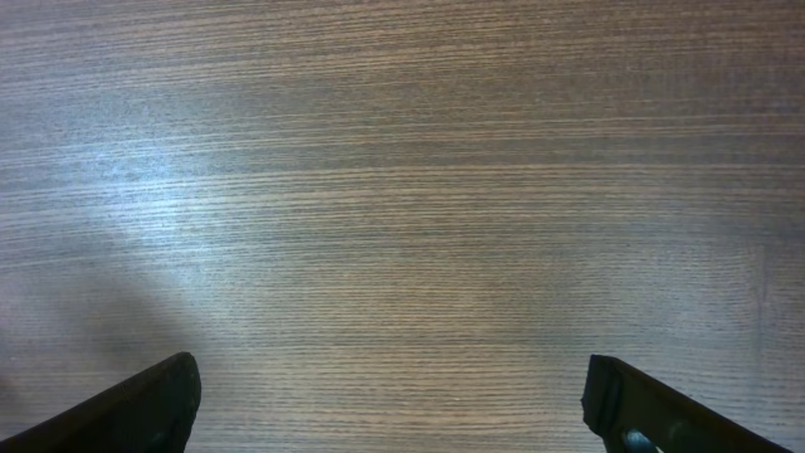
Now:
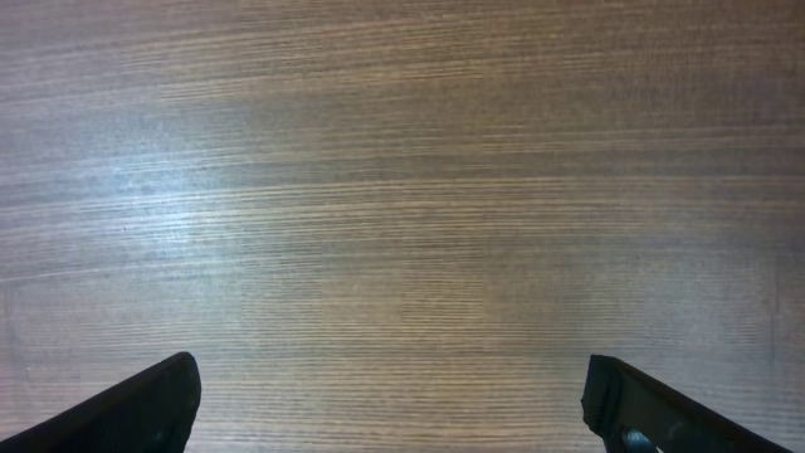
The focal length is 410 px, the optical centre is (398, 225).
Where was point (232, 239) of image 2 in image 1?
[220, 227]
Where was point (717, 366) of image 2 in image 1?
[705, 353]
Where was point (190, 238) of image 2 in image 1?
[177, 226]
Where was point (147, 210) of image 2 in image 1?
[133, 197]
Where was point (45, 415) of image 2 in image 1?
[31, 406]
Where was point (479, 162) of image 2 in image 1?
[471, 149]
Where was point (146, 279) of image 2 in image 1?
[132, 268]
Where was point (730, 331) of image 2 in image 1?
[718, 318]
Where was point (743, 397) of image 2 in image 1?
[730, 383]
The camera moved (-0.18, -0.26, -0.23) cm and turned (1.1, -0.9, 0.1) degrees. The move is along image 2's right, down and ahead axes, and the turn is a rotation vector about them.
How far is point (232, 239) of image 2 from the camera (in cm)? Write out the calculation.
Same point in image 1: (220, 227)
Lens distortion: small
With the camera's turn undone = (220, 227) rotated by (-1.1, 0.9, -0.1) degrees = (228, 235)
Disparity in x = 228 - 232 = -4 px, too small to triangulate
Depth: about 24.1 cm
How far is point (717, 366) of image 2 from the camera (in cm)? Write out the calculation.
Same point in image 1: (705, 353)
Lens distortion: small
With the camera's turn undone = (705, 353) rotated by (-1.1, 0.9, -0.1) degrees = (717, 363)
Disparity in y = 363 - 366 = -3 px, too small to triangulate
Depth: about 22.0 cm
